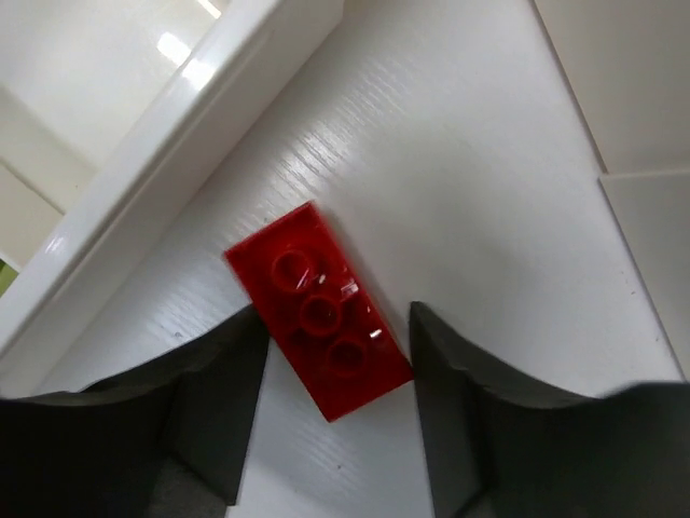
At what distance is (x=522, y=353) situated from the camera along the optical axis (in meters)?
0.151

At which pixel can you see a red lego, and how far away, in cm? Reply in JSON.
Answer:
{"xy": [319, 312], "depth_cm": 12.5}

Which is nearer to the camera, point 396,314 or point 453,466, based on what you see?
point 453,466

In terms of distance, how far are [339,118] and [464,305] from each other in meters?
0.077

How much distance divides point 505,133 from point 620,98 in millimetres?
35

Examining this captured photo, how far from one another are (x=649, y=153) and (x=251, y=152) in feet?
0.380

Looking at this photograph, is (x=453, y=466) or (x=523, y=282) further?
(x=523, y=282)

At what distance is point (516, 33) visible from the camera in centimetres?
13.4

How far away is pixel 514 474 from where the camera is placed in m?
0.058

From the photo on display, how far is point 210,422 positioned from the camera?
91 millimetres

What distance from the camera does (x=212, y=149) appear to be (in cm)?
12.1

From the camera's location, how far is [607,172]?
0.139 metres

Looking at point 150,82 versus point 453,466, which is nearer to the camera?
point 453,466

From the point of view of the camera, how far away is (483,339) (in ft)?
0.492

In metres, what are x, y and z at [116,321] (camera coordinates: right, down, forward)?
(-0.085, 0.023, 0.150)

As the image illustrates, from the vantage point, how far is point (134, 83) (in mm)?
134

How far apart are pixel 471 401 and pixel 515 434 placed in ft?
0.064

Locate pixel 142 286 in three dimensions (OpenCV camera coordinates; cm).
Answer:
(-7.4, 1.1, 14.8)
